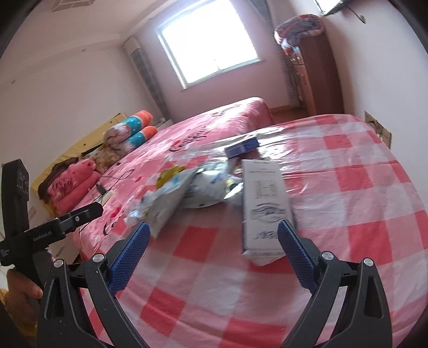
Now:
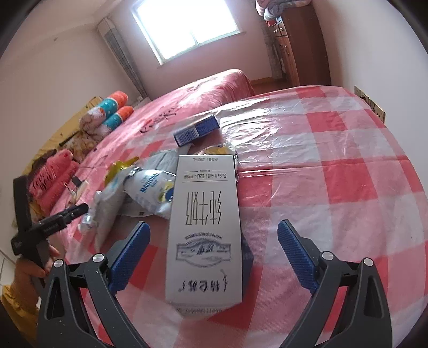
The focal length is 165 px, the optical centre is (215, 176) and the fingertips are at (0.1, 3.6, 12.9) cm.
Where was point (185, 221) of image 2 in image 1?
[255, 196]
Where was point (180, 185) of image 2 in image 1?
[249, 176]
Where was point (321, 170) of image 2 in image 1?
[334, 172]
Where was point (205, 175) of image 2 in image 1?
[263, 171]
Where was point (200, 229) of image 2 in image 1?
[266, 200]
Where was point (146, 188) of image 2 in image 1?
[215, 181]
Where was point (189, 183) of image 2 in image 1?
[254, 175]
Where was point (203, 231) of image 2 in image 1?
[267, 201]
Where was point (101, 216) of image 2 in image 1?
[163, 205]
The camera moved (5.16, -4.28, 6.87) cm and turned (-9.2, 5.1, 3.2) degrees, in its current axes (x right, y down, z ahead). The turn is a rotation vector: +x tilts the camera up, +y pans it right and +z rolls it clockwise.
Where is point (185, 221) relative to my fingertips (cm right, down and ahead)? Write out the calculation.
In image 1: (255, 196)
Lens distortion: small
Corrected for the turn = (255, 196) rotated by (9.2, -5.1, -3.2) degrees = (240, 167)
Disparity in x = 240 − 185 = 55 px
Pixels from centre = 240 − 215 = 25 px
Depth = (focal length × move right − pixels from centre × move ahead) ÷ disparity = (165 × 5.16 − 25 × 6.87) ÷ 55 = (851.4 − 171.75) ÷ 55 = 679.65 ÷ 55 = 12.4 cm
Right of the camera = (x − centre x) × depth ÷ focal length = (185 − 215) × 12.4 ÷ 165 = -2.3 cm
Down from the camera = (y − centre y) × depth ÷ focal length = (221 − 176) × 12.4 ÷ 165 = 3.4 cm
From the fingertips = (right, down, depth) − fingertips = (-2.3, 3.4, 12.4) − (0.1, 3.6, 12.9) = (-2.4, -0.2, -0.5) cm
Would closing now pinch that exact spot? maybe
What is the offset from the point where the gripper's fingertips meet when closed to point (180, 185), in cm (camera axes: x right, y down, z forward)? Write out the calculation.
In image 1: (249, 176)
Lens distortion: small
Corrected for the turn = (249, 176) rotated by (9.2, -5.1, -3.2) degrees = (233, 148)
Disparity in x = 233 − 180 = 53 px
Pixels from centre = 233 − 215 = 18 px
Depth = (focal length × move right − pixels from centre × move ahead) ÷ disparity = (165 × 5.16 − 18 × 6.87) ÷ 53 = (851.4 − 123.66) ÷ 53 = 727.74 ÷ 53 = 13.7 cm
Right of the camera = (x − centre x) × depth ÷ focal length = (180 − 215) × 13.7 ÷ 165 = -2.9 cm
Down from the camera = (y − centre y) × depth ÷ focal length = (185 − 176) × 13.7 ÷ 165 = 0.7 cm
From the fingertips = (right, down, depth) − fingertips = (-2.9, 0.7, 13.7) − (0.1, 3.6, 12.9) = (-3.0, -2.9, 0.8) cm
Would closing now pinch that exact spot? no
